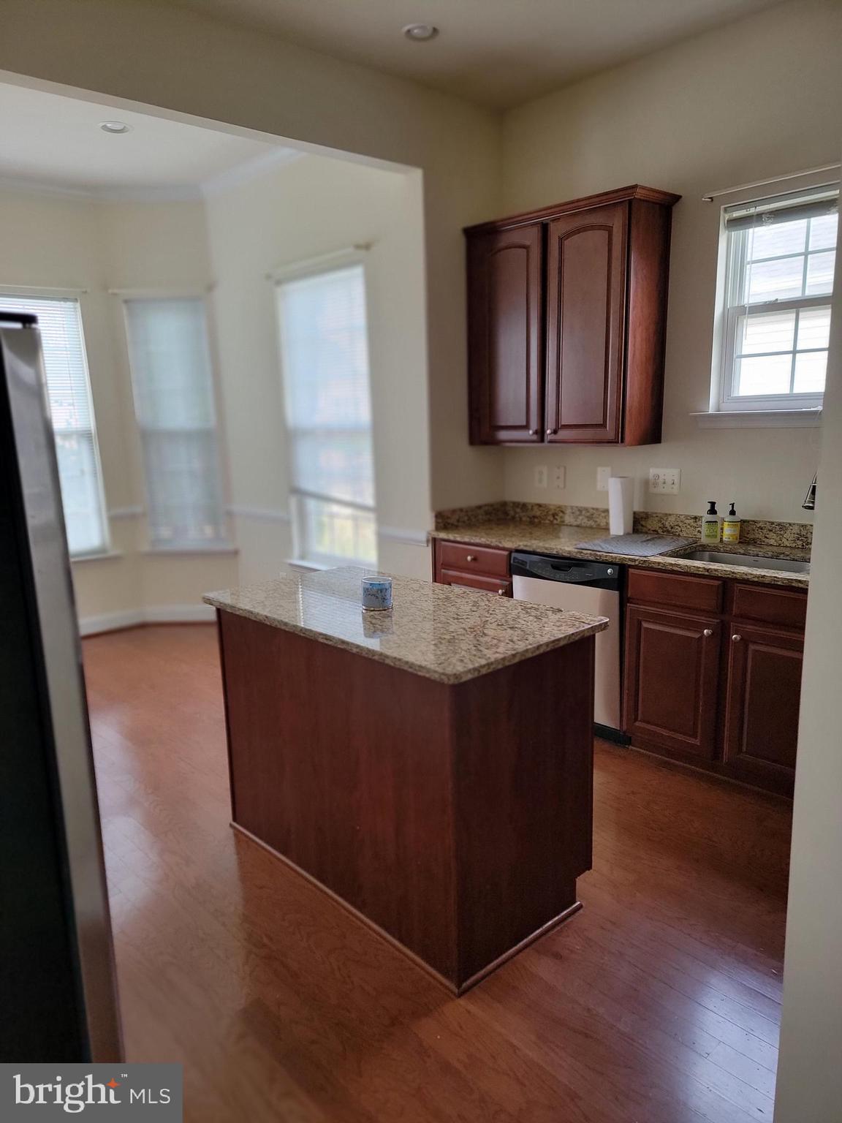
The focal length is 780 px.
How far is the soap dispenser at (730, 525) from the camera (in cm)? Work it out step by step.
Opposite edges: (731, 502), (730, 543)
Physical size ≈ 18.5 cm
Size in the image = sqrt((731 - 730)^2 + (543 - 502)^2) = 41 px
Distance = focal length * physical size / size in the image = 780 * 18.5 / 41 = 352.0 cm
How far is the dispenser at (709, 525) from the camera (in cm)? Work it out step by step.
Opposite edges: (711, 500), (711, 543)
Physical size ≈ 19.7 cm
Size in the image = 543 - 500 = 43 px
Distance = focal length * physical size / size in the image = 780 * 19.7 / 43 = 357.3 cm
